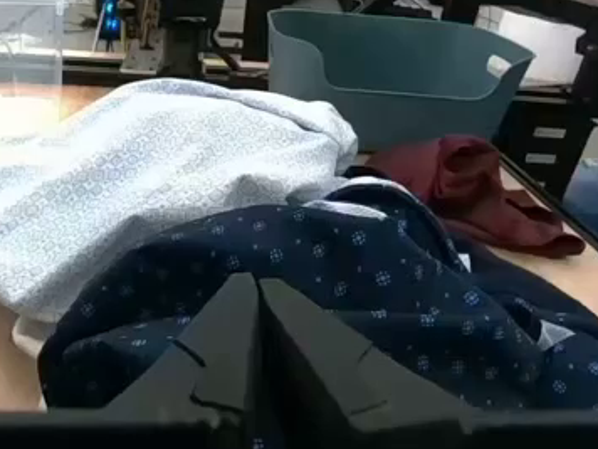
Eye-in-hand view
* **lens-to-point at x=234, y=387 distance (centimeters):** 6.4
* **measured distance the point at x=278, y=362 to the point at x=234, y=387 (centimeters):** 2.7
* **the point at x=188, y=187 camera distance (centimeters):** 30.6
* **viewer distance to the point at x=278, y=362 (centimeters):** 9.1
* **the point at x=454, y=162–the point at x=563, y=231 distance (centimeters):** 10.4
* **the point at x=78, y=219-the point at x=493, y=239 closer to camera:** point at x=78, y=219
